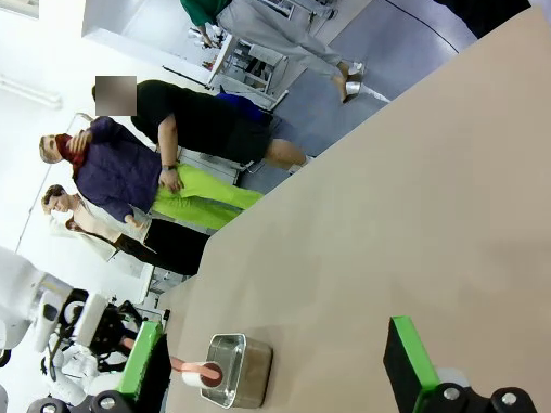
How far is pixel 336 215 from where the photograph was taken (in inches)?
23.56

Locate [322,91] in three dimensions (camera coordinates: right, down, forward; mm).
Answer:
(379, -936, 3089)

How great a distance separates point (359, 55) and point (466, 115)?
2509 mm

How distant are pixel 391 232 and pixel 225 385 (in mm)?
453

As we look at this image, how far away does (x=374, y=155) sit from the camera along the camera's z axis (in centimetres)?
56.4

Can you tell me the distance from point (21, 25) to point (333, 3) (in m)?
3.438

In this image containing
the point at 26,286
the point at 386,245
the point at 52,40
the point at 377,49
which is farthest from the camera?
the point at 52,40

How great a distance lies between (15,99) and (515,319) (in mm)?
5463

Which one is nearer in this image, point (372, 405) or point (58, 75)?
point (372, 405)

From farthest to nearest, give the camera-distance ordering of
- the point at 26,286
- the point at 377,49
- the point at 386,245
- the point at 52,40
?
the point at 52,40 > the point at 377,49 > the point at 26,286 > the point at 386,245

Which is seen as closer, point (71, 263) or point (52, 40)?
point (52, 40)

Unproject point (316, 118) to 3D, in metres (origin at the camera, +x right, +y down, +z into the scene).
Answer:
(0.313, -0.683, 2.992)

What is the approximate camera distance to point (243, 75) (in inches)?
167.82

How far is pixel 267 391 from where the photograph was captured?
57.3 centimetres

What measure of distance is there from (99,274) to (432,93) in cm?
467.7

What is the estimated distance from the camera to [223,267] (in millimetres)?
1017

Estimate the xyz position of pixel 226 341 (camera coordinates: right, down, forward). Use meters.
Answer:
(-0.094, 0.255, 0.709)

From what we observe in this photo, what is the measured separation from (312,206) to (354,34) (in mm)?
2719

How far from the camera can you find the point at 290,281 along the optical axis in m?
0.653

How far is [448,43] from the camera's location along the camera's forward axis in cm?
175.5

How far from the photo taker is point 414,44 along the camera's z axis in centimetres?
204.8

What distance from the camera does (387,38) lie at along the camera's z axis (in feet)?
7.790
